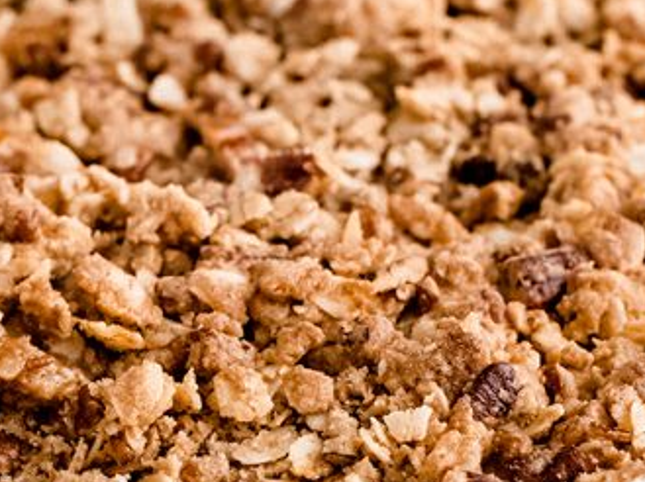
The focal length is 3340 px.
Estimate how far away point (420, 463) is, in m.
0.528
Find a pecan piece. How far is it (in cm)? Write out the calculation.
Position in the image: (540, 275)
Edge pixels: (502, 289), (587, 257)
Span in pixels = √((587 - 502)² + (289 - 257)²) = 91 px
True span ≈ 1.5 cm
Depth = focal length · true span / span in pixels = 3340 · 1.5 / 91 = 55.1 cm
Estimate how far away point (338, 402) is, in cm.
54.2
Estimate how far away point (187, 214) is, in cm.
56.8
